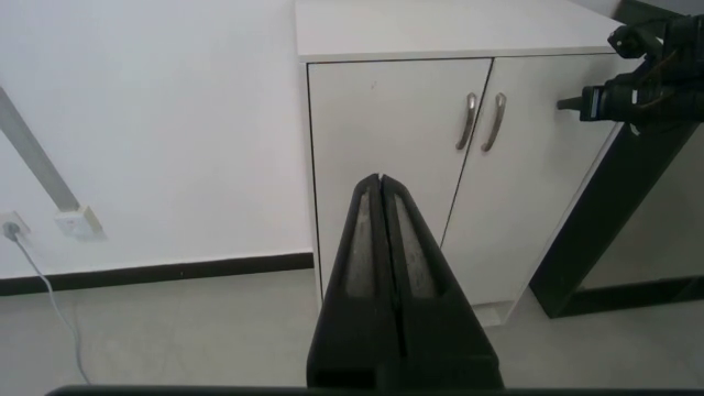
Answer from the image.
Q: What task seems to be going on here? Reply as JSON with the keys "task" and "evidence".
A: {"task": "possibly getting ready to open a cabinet, though this is not certain", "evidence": "the gripper is closed and empty, facing a cabinet whose two doors are shut"}
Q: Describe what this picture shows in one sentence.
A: A closed black gripper points toward a white two-door cabinet standing against a white wall, with another dark robotic-looking device at the upper right and a cable plugged into the wall on the left.
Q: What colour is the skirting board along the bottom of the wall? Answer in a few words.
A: Black or very dark
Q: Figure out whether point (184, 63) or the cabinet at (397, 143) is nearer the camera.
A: The cabinet at (397, 143).
